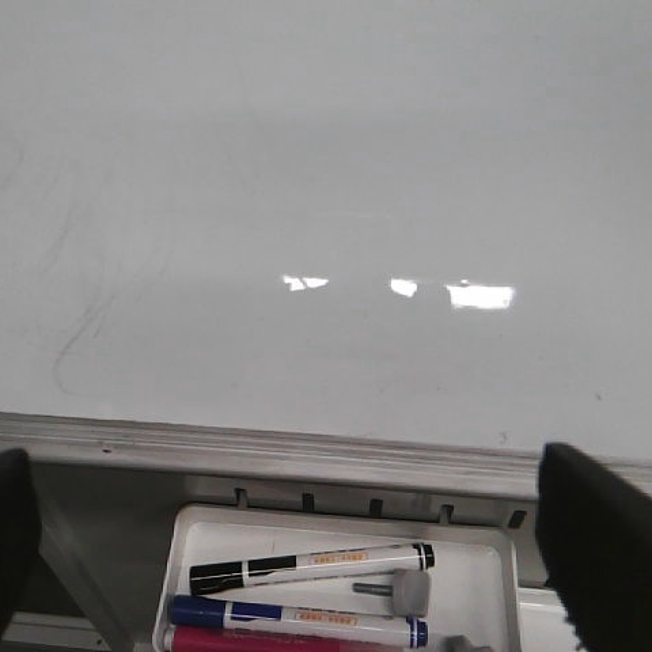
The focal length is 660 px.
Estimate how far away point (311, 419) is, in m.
0.270
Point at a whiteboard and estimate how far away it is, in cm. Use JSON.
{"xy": [425, 223], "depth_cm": 25.2}
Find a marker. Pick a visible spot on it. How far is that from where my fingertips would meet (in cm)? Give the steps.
Where the fingertips would meet: at (294, 492), depth ≈ 11.7 cm
Marker: at (211, 577), depth ≈ 39.2 cm
Forward = object depth − fingertip depth = 39.2 − 11.7 = 27.5 cm
Right of the fingertips ≈ -4.7 cm
Down from the fingertips ≈ 12.4 cm
Straight-line distance = √(forward² + right² + down²) = √(27.5² + (-4.7)² + 12.4²) = 30.5 cm
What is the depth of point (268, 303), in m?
0.265
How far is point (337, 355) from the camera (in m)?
0.264
